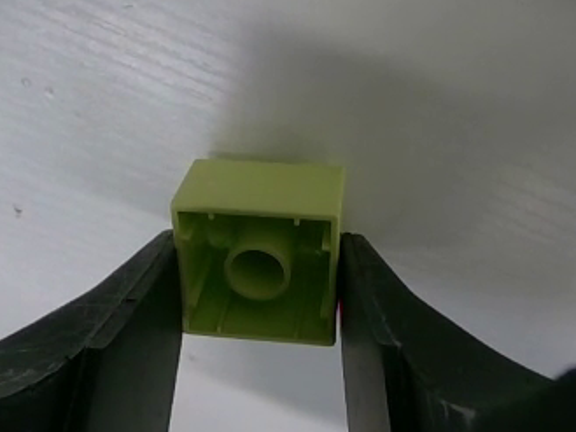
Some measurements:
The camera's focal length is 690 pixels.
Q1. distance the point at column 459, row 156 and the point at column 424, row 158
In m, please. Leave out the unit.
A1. 0.007

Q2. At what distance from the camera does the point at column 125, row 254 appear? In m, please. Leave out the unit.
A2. 0.165

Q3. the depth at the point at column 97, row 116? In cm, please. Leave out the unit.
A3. 14.7

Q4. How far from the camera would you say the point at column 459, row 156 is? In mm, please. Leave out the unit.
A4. 138

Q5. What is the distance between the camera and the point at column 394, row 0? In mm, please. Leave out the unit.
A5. 124

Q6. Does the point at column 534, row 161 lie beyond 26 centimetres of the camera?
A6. no

